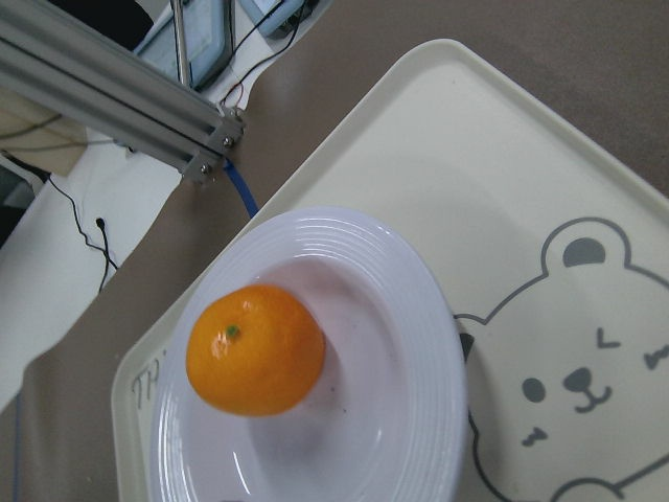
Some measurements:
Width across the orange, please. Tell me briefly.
Edge to edge, the orange spans 68 millimetres.

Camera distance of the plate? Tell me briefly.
Looking through the camera, the plate is about 255 millimetres away.

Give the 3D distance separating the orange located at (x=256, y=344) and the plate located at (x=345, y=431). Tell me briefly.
Between the orange located at (x=256, y=344) and the plate located at (x=345, y=431), the distance is 74 millimetres.

